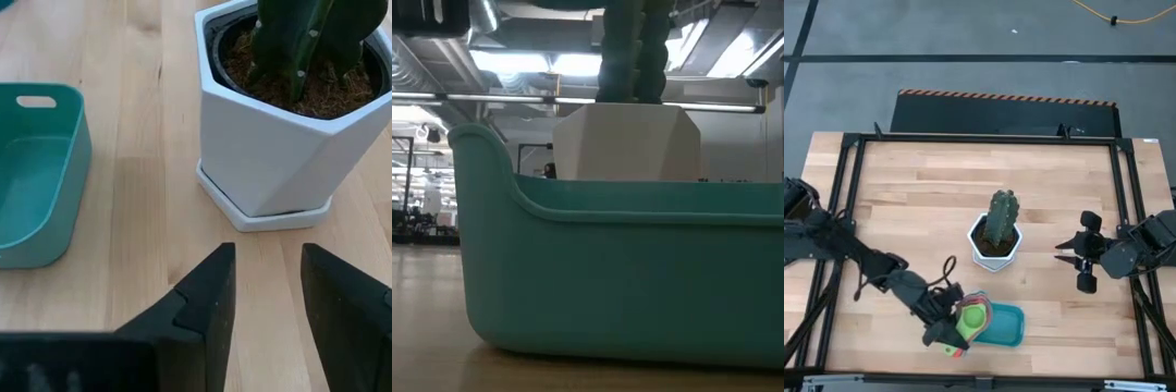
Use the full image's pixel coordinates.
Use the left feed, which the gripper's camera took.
the basket located at column 1, row 186 lateral offset from the fingertips (millimeters; use signs: + is right):
-224
the basket located at column 1, row 186 along-axis offset from the gripper tips (millimeters):
198
